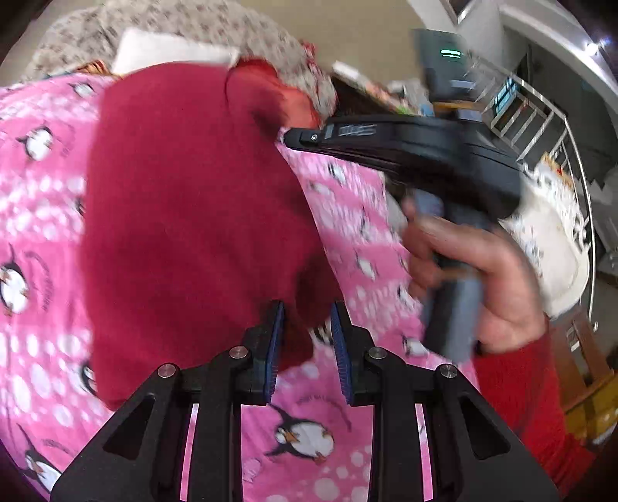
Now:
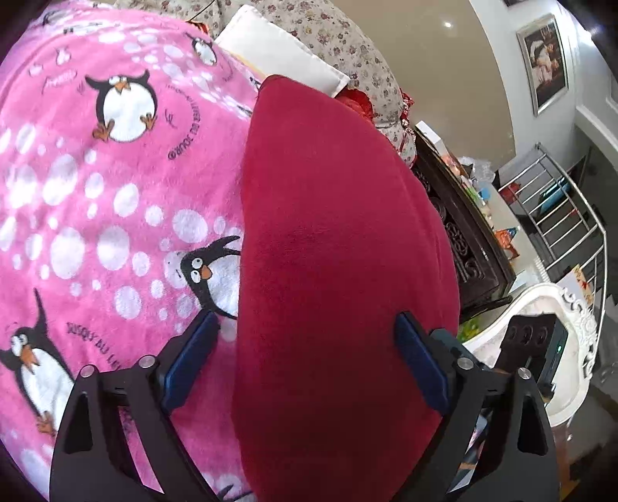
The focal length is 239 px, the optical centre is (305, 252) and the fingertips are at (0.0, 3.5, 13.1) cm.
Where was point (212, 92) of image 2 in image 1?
[88, 113]
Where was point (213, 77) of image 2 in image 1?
[89, 103]
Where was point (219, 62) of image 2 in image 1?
[95, 91]
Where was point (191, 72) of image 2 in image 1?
[73, 107]
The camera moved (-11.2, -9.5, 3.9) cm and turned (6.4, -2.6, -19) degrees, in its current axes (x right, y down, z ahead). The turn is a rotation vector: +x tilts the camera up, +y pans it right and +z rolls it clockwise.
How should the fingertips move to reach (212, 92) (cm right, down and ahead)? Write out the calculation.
Same point in image 1: (88, 113)
Lens distortion: too large to triangulate
Depth ~ 13.7 cm
Right of the camera ~ -6.9 cm
Down from the camera ~ -11.8 cm
From the fingertips = (right, down, depth) - fingertips = (-6.9, -11.8, 13.7) - (0.0, 3.5, 13.1) = (-6.9, -15.3, 0.6) cm
Between the fingers? no
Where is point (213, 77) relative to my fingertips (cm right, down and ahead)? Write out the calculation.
Same point in image 1: (89, 103)
Lens distortion: too large to triangulate
Depth ~ 15.2 cm
Right of the camera ~ -7.9 cm
Down from the camera ~ -15.0 cm
From the fingertips = (right, down, depth) - fingertips = (-7.9, -15.0, 15.2) - (0.0, 3.5, 13.1) = (-7.9, -18.5, 2.1) cm
Between the fingers? no
